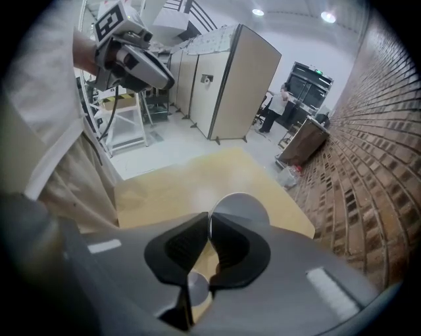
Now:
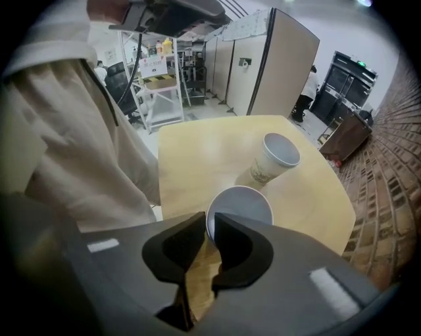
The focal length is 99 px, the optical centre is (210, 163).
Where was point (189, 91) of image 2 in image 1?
[151, 107]
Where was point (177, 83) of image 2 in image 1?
[137, 103]
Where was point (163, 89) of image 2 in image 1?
[123, 109]
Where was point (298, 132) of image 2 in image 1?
[252, 163]
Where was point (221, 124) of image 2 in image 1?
[173, 175]
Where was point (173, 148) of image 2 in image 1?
[130, 214]
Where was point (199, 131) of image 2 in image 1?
[152, 189]
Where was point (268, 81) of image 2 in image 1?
[228, 98]
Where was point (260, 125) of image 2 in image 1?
[213, 167]
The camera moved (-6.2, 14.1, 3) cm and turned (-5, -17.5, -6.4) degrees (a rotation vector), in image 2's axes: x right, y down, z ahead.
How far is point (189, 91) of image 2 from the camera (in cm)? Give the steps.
Match in image 1: (151, 107)
Lens distortion: too large to triangulate
Estimated depth ~ 197.8 cm
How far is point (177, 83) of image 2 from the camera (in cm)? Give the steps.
Match in image 1: (137, 103)
Lens distortion: too large to triangulate
Estimated depth ~ 103.3 cm
